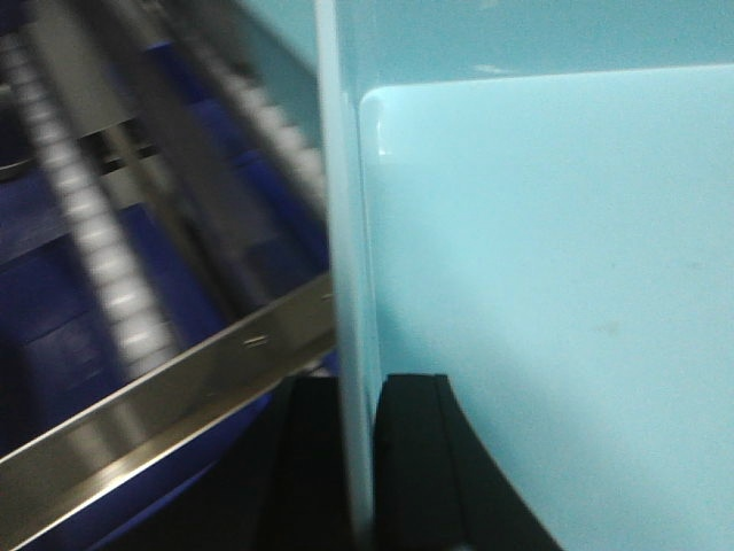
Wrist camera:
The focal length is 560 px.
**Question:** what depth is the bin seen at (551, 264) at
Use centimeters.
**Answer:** 18.9 cm

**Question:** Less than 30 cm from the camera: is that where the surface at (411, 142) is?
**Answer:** Yep

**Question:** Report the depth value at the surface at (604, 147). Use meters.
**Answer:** 0.207 m

